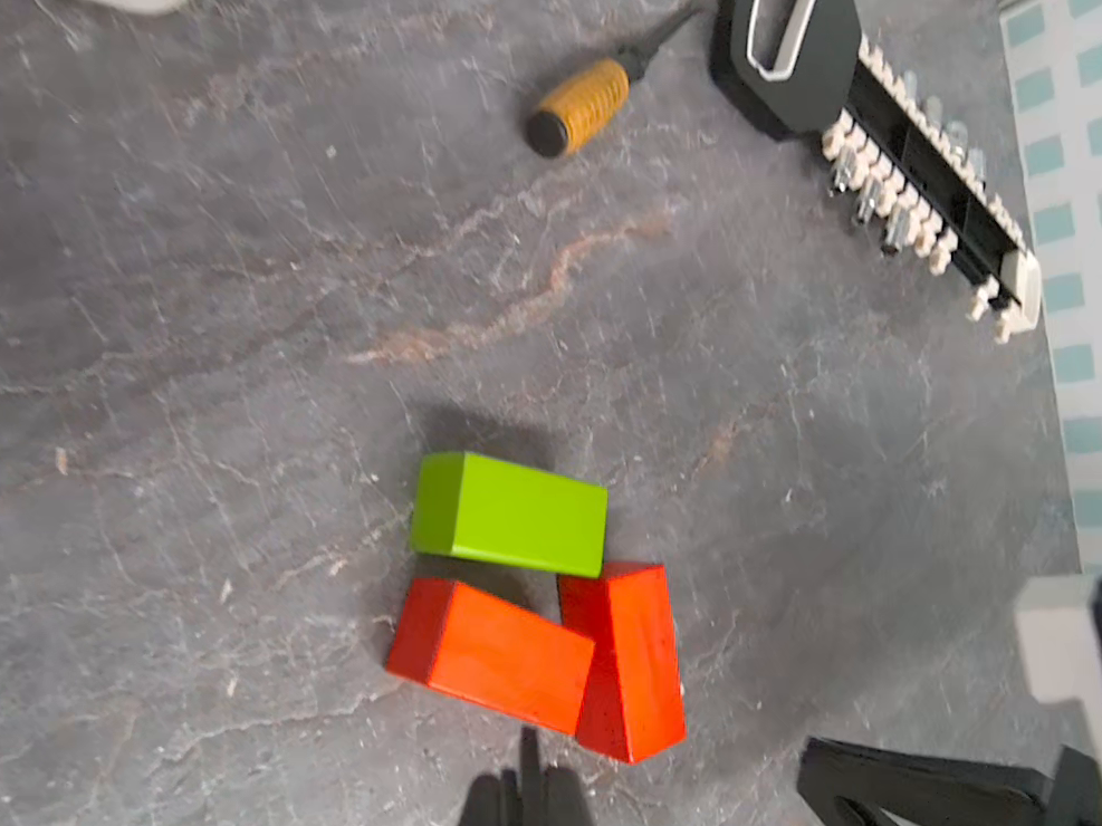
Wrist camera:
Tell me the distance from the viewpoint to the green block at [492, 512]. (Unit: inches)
9.2 in from the camera.

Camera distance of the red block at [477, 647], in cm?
About 22.3 cm from the camera.

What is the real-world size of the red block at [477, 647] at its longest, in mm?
It's about 63 mm long.

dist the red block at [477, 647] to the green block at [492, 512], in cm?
That's roughly 3.8 cm.

